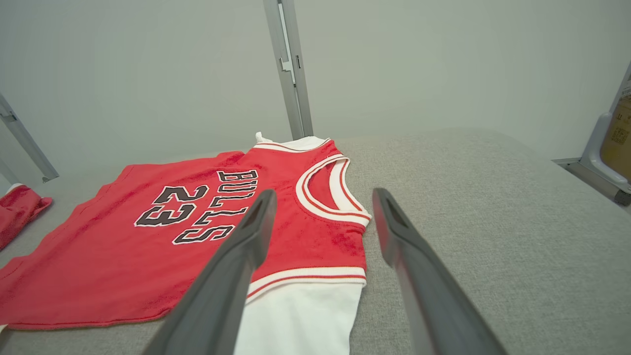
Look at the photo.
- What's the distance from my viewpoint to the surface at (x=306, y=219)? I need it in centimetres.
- Estimated at 26.5 centimetres.
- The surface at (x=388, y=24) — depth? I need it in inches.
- 23.3 inches or so.
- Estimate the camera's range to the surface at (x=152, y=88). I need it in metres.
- Roughly 0.669 metres from the viewpoint.
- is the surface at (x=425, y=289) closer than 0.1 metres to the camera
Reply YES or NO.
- YES.
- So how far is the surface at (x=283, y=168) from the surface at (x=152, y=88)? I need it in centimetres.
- About 56.2 centimetres.
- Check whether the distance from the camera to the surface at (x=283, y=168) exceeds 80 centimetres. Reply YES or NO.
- NO.
